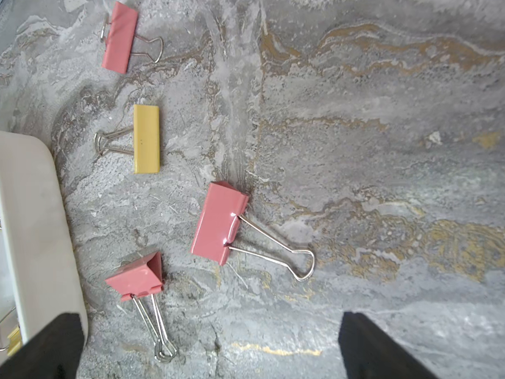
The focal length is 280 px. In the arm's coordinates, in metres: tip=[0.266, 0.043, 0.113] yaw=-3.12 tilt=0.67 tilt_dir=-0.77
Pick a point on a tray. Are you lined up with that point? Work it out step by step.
Tray: at (33, 249)
Where the gripper would land if lowered vertically: (294, 246)
Offset right in the image ≈ -0.213 m
Offset up in the image ≈ -0.019 m
Image right, in the arm's axes = (cos(yaw), sin(yaw)) = (cos(-3.12), sin(-3.12)) = (-1.000, -0.022)
Image up, in the arm's axes = (-sin(yaw), cos(yaw)) = (0.022, -1.000)
Move = offset right · image right + offset up · image up = -0.213 · (-1.000, -0.022) + (-0.019) · (0.022, -1.000) = (0.213, 0.024) m
Target = tip + move = (0.266, 0.043) + (0.213, 0.024) = (0.479, 0.067) m
Distance to move = √(0.213² + 0.024²) = 0.214 m
Lined up (within 0.02 m)? 0.214 ≥ 0.02, so no
